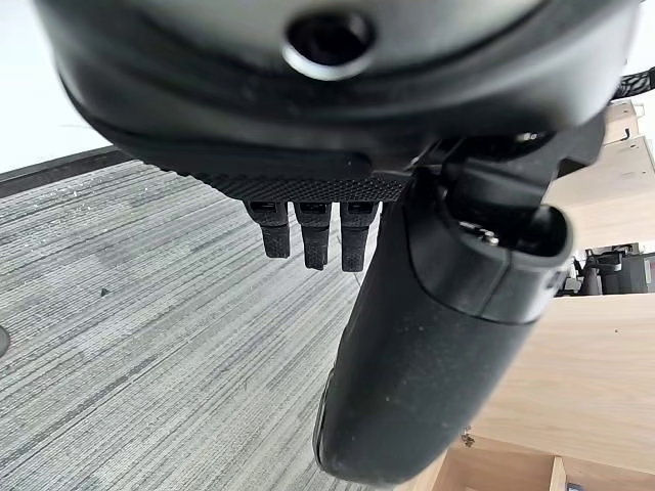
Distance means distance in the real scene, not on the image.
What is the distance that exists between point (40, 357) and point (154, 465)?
26.7 centimetres

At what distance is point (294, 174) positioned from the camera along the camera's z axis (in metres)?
0.06

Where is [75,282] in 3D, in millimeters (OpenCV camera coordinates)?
(-443, 40, 513)

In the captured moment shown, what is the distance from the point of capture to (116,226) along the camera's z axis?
564mm

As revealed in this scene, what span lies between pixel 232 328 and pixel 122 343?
0.21 metres

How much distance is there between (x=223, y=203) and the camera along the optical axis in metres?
0.72

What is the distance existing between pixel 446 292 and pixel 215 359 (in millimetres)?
705

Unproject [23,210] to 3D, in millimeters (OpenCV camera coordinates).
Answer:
(-497, -75, 477)

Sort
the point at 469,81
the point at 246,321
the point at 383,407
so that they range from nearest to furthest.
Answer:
the point at 469,81 < the point at 383,407 < the point at 246,321

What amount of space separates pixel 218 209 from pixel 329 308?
41.6 centimetres

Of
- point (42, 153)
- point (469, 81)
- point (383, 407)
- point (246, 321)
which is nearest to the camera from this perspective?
point (469, 81)

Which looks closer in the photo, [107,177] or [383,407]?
[383,407]

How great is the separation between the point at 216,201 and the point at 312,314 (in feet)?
1.28

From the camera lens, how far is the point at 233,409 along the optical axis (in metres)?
0.68

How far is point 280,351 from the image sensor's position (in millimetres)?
783

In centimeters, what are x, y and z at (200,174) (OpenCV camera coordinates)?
(-3.2, -1.9, 7.0)

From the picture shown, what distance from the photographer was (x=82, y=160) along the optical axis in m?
0.54

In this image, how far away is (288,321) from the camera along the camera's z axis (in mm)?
808

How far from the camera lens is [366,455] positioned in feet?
0.26

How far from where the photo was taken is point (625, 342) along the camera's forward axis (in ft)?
2.47

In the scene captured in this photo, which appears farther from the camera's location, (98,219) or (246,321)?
(246,321)

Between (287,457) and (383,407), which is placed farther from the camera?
(287,457)

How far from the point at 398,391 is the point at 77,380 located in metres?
0.64
